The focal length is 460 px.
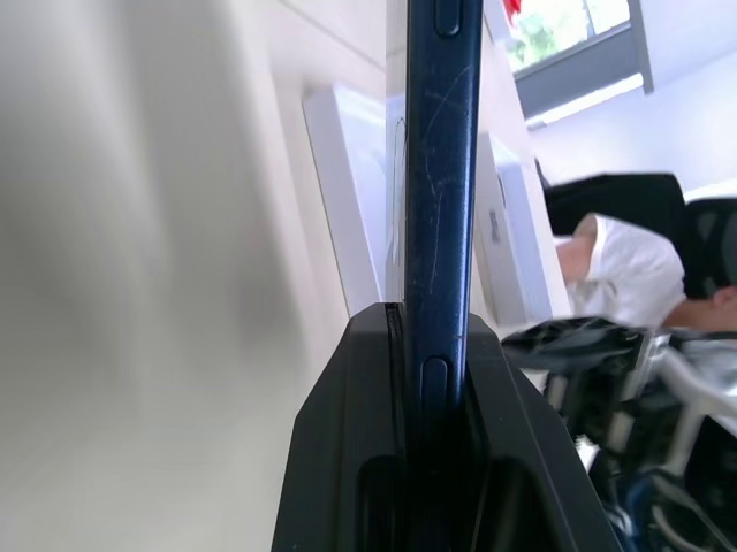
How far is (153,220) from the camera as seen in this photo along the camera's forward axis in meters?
0.136

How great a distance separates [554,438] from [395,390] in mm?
23

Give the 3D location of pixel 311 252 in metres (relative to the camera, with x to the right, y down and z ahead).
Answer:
(-0.024, -0.011, 0.193)

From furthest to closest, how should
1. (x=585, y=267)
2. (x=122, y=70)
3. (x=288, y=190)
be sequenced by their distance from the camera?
(x=585, y=267) > (x=288, y=190) > (x=122, y=70)

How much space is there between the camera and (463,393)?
0.066m

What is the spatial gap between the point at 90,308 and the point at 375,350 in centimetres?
8.3

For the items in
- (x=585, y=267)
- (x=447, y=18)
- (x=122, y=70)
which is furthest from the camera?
(x=585, y=267)

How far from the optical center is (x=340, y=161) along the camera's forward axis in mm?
211

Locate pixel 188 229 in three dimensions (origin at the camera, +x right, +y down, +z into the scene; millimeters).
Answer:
(-58, -16, 145)

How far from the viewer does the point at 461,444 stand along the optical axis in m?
0.065

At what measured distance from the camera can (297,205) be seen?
0.627 ft

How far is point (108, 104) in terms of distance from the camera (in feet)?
0.431

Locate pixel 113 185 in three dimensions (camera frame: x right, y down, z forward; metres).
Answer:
(-0.072, -0.026, 0.128)

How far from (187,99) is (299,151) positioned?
0.180 ft

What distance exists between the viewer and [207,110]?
0.162m

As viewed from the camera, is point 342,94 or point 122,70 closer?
point 122,70

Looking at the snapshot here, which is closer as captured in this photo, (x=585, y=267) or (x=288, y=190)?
(x=288, y=190)

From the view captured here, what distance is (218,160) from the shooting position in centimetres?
16.1

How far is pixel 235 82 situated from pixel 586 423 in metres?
0.218

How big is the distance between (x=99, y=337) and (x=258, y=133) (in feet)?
0.330

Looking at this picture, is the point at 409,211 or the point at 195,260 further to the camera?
the point at 195,260

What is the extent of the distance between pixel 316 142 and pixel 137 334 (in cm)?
12.0

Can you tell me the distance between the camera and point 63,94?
4.77 inches
